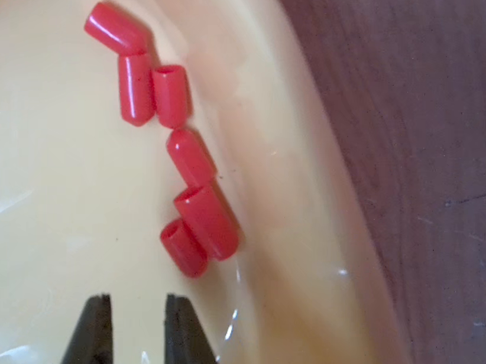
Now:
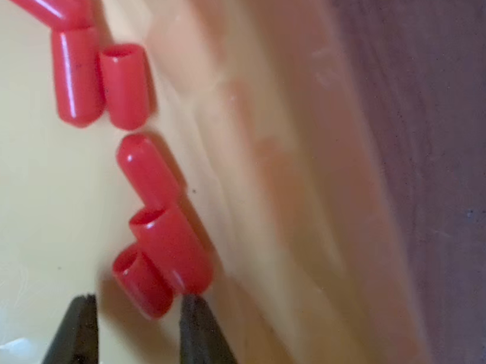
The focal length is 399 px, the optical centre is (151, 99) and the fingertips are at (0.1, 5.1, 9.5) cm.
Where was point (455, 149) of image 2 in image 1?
[430, 148]
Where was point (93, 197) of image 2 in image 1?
[145, 181]
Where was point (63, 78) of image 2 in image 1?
[126, 89]
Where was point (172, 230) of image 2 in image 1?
[206, 205]
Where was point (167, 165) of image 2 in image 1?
[203, 154]
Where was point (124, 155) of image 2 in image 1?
[172, 144]
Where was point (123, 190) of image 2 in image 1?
[170, 173]
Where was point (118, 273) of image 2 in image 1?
[164, 239]
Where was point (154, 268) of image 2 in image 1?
[192, 235]
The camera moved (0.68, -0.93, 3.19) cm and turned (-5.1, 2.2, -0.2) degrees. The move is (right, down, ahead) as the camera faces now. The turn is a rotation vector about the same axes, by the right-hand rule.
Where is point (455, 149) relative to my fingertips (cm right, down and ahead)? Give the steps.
In image 1: (430, 148)
Lens distortion: small
Without the rotation = (430, 148) rotated by (5.1, -2.2, 0.2) degrees = (406, 112)
Parallax in x = 406 - 455 = -49 px
Pixels from centre = 406 - 151 = 255 px
Depth = (focal length × move right - pixels from centre × move ahead) / parallax = (399 × 0.68 - 255 × 3.19) / (-49) = (271.32 - 813.45) / (-49) = -542.13 / (-49) = 11.1 cm
Right of the camera = (x - centre x) × depth / focal length = (455 - 151) × 11.1 / 399 = 8.5 cm
Down from the camera = (y - centre y) × depth / focal length = (149 - 99) × 11.1 / 399 = 1.4 cm
Offset = (right, down, depth) - fingertips = (8.5, 1.4, 11.1) - (0.1, 5.1, 9.5) = (8.4, -3.7, 1.6) cm
Would the fingertips close on that exact spot? no
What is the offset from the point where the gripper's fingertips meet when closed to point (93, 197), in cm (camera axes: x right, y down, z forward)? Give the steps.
In image 1: (145, 181)
Lens distortion: small
Without the rotation = (145, 181) rotated by (5.1, -2.2, 0.2) degrees = (130, 145)
Parallax in y = 145 - 197 = -52 px
Pixels from centre = 145 - 99 = 46 px
Depth = (focal length × move down - pixels from centre × move ahead) / parallax = (399 × (-0.93) - 46 × 3.19) / (-52) = (-371.07 - 146.74) / (-52) = -517.81 / (-52) = 10.0 cm
Right of the camera ≈ -1.4 cm
Down from the camera ≈ 2.3 cm
Offset = (right, down, depth) - fingertips = (-1.4, 2.3, 10.0) - (0.1, 5.1, 9.5) = (-1.5, -2.8, 0.5) cm
Would the fingertips close on that exact spot? no
